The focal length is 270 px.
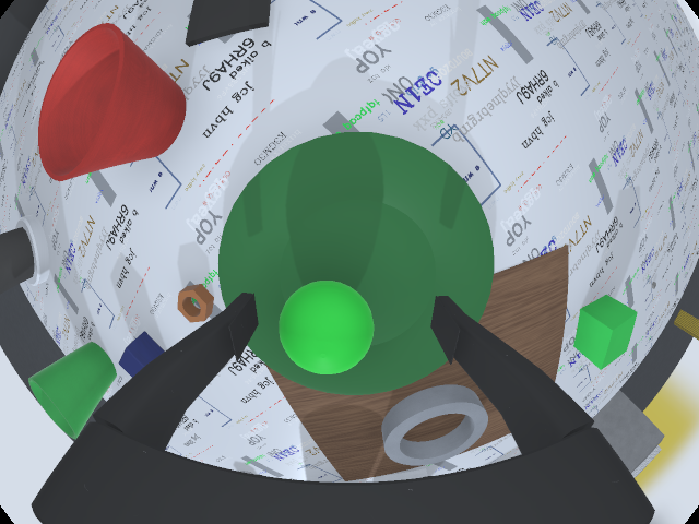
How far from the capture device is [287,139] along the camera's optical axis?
155 millimetres

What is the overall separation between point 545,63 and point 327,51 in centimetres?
18.2

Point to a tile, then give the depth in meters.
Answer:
(225, 19), 0.119 meters

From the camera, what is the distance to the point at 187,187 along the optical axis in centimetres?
16.1

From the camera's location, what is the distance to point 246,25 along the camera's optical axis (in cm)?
12.2

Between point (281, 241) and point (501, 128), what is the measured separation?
0.177 metres

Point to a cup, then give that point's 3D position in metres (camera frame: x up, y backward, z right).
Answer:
(130, 114), at (0.075, -0.086, -0.110)

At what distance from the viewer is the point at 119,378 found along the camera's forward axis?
21.5cm

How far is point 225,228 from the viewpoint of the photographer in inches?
6.10

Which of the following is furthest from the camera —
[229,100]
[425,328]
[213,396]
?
[213,396]

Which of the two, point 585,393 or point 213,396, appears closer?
point 213,396

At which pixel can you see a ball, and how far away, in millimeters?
(326, 328), 127 millimeters

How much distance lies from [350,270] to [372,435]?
0.182m

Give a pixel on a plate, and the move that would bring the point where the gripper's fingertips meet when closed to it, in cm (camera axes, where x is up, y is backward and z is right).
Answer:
[364, 241], offset (4.2, -1.8, 1.2)

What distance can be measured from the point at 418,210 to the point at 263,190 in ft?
0.319

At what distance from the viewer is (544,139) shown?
6.06 inches

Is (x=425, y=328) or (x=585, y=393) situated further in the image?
(x=585, y=393)

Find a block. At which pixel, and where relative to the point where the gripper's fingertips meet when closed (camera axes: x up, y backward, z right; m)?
[140, 354], offset (-0.052, -0.020, -0.182)

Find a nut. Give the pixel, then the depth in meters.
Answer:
(190, 307), 0.182 meters

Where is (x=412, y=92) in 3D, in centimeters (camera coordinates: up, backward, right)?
(11.2, -14.7, 4.2)

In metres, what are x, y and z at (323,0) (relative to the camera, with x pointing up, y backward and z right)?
(0.188, -0.124, -0.018)

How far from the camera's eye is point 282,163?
0.145 meters

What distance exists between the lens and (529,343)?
20.5 cm
